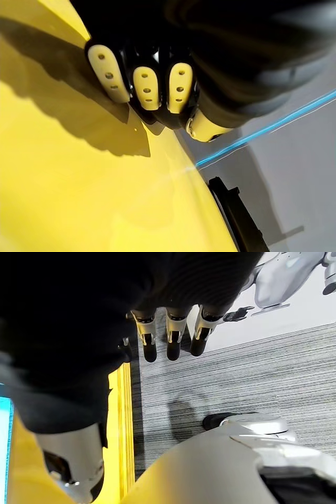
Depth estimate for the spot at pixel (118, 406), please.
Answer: 44.1 centimeters
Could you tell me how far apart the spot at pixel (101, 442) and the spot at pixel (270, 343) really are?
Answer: 61.0 centimeters
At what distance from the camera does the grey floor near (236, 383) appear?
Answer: 52.6 centimeters
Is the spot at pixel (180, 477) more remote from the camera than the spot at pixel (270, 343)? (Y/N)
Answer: N
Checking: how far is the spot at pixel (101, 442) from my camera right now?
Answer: 6.2 centimeters
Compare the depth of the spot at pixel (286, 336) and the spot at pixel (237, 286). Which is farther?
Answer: the spot at pixel (286, 336)
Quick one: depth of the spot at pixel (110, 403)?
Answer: 44.3 centimeters
